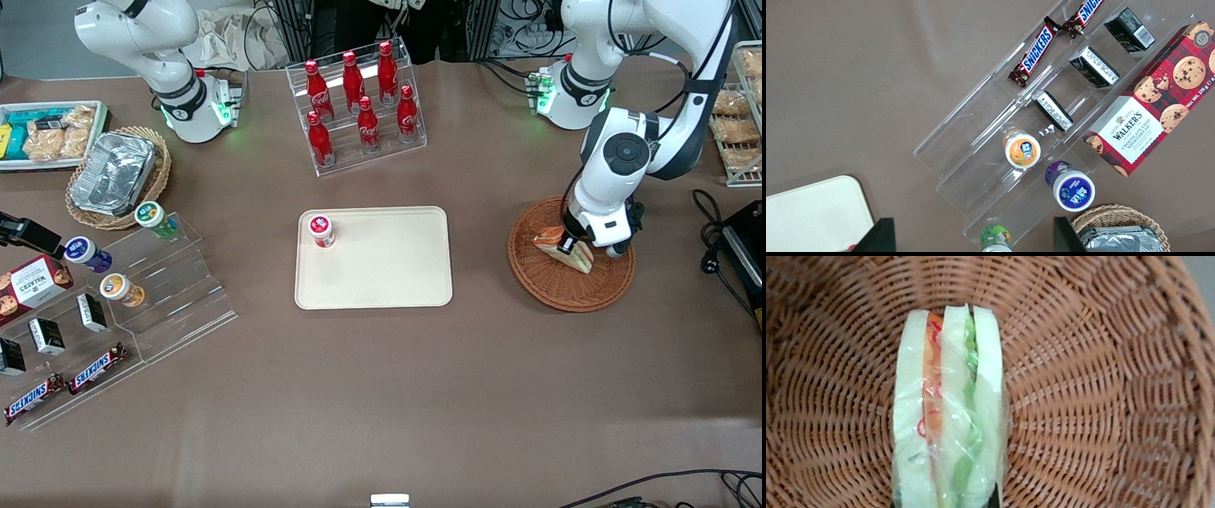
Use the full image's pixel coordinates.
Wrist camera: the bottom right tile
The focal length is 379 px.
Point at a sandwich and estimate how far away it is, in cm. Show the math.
Location: (948, 450)
Opposite edges: (893, 454), (1004, 454)
Size in pixels = 1004 − 893 = 111 px
True size ≈ 4.7 cm
Depth = focal length × true size / size in pixels = 379 × 4.7 / 111 = 16.0 cm
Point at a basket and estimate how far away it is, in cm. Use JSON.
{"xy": [1118, 382], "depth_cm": 22.9}
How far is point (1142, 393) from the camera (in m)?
0.219
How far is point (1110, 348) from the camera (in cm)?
22.8
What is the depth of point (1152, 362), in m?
0.209
